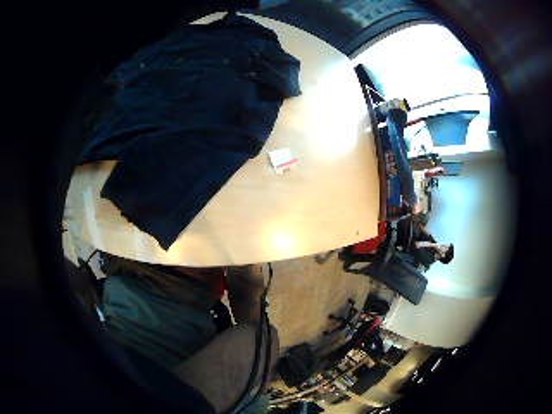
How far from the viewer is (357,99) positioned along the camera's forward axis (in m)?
0.314

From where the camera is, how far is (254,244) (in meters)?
0.185

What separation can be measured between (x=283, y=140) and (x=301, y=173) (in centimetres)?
6.2

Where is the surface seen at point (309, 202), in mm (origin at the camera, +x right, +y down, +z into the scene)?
(54, 25, 228)

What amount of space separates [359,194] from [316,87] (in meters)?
0.268

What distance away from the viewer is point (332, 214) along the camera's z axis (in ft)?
0.824

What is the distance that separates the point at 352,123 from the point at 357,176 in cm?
13.9

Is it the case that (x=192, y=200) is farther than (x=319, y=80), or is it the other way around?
(x=319, y=80)

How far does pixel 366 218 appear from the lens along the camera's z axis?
0.999 feet

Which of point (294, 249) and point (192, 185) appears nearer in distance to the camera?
point (192, 185)

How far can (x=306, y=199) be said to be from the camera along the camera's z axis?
0.226 meters

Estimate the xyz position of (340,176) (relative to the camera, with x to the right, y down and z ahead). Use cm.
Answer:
(12.9, -2.5, 26.2)

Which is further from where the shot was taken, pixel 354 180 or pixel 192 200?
pixel 354 180

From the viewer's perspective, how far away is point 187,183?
0.140m

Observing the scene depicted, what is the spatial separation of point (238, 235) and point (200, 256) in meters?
0.061

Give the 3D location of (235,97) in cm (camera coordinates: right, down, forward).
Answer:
(-6.3, -13.4, 16.6)

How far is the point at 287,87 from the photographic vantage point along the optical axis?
0.195m

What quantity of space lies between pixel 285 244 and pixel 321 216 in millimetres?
85

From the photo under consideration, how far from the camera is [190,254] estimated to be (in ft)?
0.480

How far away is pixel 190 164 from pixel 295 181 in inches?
6.13

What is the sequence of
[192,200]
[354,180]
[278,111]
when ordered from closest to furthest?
[192,200] → [278,111] → [354,180]

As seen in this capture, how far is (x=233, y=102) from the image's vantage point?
0.165 meters

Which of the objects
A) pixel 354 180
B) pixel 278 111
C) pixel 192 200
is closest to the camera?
pixel 192 200
